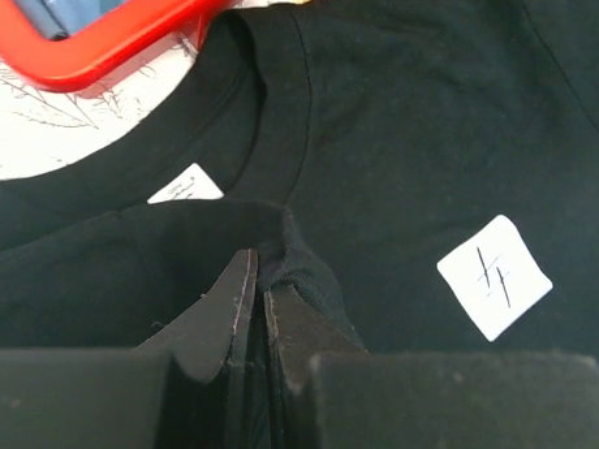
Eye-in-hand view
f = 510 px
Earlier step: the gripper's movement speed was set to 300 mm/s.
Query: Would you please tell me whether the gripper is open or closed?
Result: The gripper is closed, with its fingertips pinched together on the fabric.
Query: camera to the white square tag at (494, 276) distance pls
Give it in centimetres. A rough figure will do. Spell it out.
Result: Twenty-eight centimetres
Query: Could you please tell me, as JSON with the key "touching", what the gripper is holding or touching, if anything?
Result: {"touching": "dark cloth"}
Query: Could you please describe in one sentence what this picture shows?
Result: A robot gripper is over a dark garment with white tags marked with dark lines, and part of a red-rimmed object is visible at the top left on a pale patterned surface.
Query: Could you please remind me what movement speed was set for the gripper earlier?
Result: The movement speed was set to 300 mm/s.
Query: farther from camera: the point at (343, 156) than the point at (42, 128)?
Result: Yes
